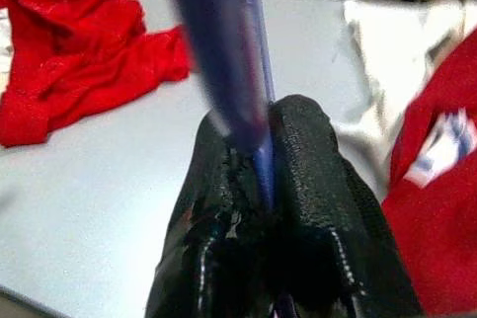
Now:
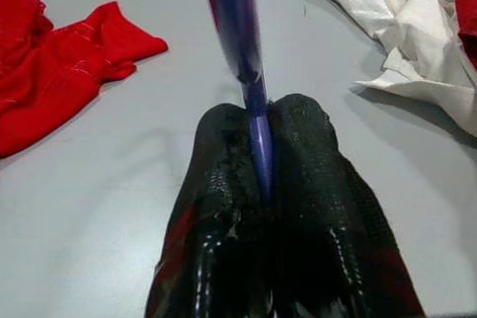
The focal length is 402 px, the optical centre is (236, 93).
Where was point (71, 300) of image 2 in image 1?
[97, 203]
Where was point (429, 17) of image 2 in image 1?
[404, 88]
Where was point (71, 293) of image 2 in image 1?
[98, 199]
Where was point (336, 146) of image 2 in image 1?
on the gripper
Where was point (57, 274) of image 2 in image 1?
[95, 188]
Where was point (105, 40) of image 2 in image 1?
[175, 50]
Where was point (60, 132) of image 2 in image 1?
[124, 109]
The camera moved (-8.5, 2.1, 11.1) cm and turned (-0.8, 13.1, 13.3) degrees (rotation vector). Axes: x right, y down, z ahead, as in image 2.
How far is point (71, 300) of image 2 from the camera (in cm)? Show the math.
In image 1: (97, 203)
Lens distortion: small
With the camera's turn undone = (97, 203) rotated by (0.8, -13.1, -13.3) degrees = (18, 252)
Shift in x = 18 - 71 = -53 px
Pixels from centre = 18 - 236 = -218 px
Depth = (focal length * move right - pixels from centre * move ahead) / shift = (402 * (-8.5) - (-218) * 11.1) / (-53) = (-3417 - (-2419.8)) / (-53) = -997.2 / (-53) = 18.8 cm
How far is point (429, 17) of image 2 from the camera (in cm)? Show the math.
In image 1: (404, 88)
Lens distortion: small
With the camera's turn undone = (404, 88) rotated by (0.8, -13.1, -13.3) degrees = (299, 57)
Shift in x = 299 - 429 = -130 px
Pixels from centre = 299 - 236 = 63 px
Depth = (focal length * move right - pixels from centre * move ahead) / shift = (402 * (-8.5) - 63 * 11.1) / (-130) = (-3417 - 699.3) / (-130) = -4116.3 / (-130) = 31.7 cm
